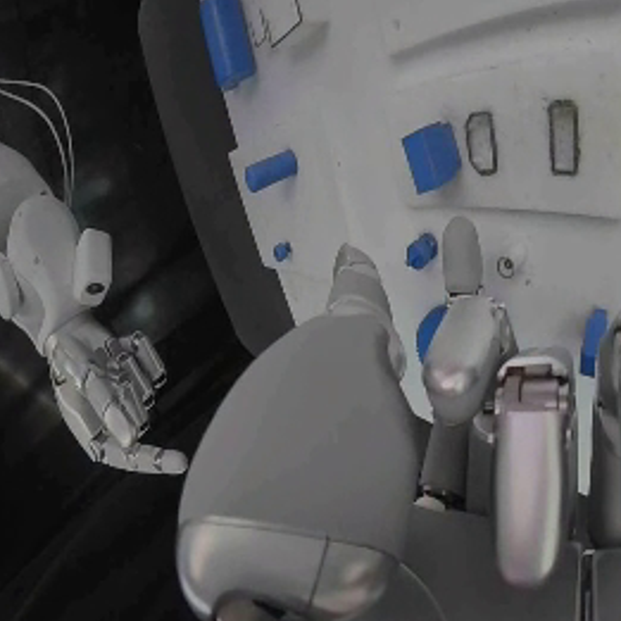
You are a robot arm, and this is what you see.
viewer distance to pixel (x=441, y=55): 5 in
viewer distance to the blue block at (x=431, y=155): 5 in
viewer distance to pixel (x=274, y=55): 8 in
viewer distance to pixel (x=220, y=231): 16 in
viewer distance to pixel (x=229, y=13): 8 in
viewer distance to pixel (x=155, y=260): 37 in
